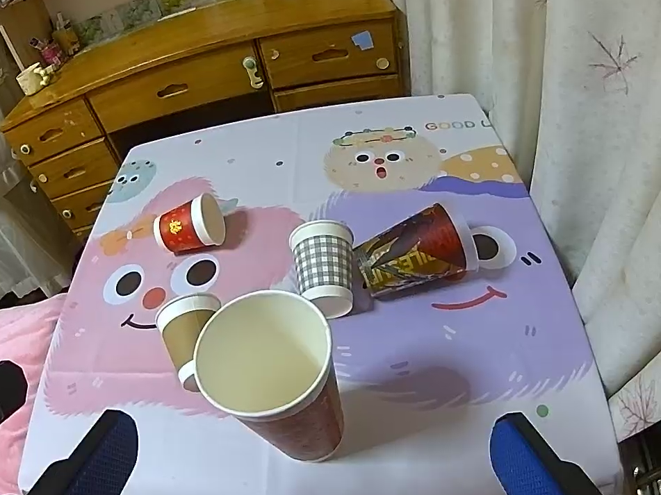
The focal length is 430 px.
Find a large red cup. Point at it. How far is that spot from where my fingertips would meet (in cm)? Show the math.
Where the fingertips would meet: at (314, 417), depth: about 12.9 cm
Large red cup: at (276, 371), depth: about 29.7 cm
Ahead = object depth - fingertip depth = 29.7 - 12.9 = 16.8 cm
Right of the fingertips: about -2.6 cm
Down from the fingertips: about 1.4 cm
Distance = sqrt(ahead^2 + right^2 + down^2) = sqrt(16.8^2 + (-2.6)^2 + 1.4^2) = 17.1 cm
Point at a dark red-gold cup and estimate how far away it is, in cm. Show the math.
Position in the image: (418, 253)
Opposite edges: (358, 265), (470, 233)
Apparent span = sqrt((470 - 358)^2 + (265 - 233)^2) = 116 px
Actual span: about 12.2 cm
Depth = focal length * actual span / apparent span = 430 * 12.2 / 116 = 45.2 cm
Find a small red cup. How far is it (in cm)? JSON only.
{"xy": [190, 225], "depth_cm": 53.0}
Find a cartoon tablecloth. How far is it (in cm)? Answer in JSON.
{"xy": [436, 448], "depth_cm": 37.2}
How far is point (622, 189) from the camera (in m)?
0.29
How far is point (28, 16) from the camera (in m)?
1.05
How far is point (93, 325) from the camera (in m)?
0.54
